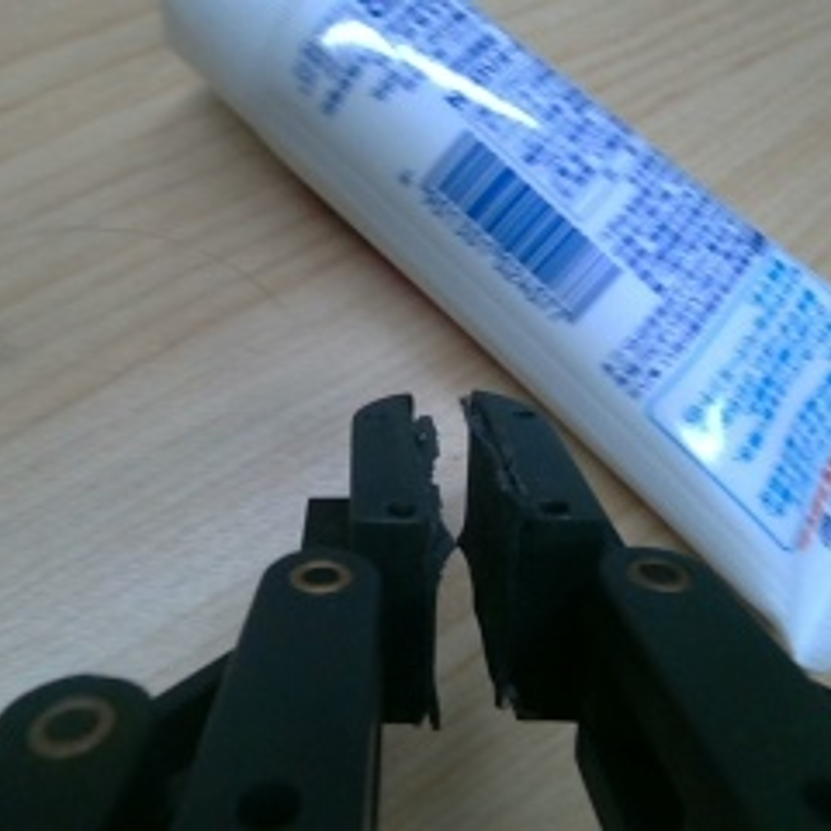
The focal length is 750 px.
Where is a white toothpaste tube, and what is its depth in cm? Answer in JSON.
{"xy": [753, 403], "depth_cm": 11.8}
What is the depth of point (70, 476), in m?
0.125
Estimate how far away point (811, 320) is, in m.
0.123
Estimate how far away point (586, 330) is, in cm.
11.5
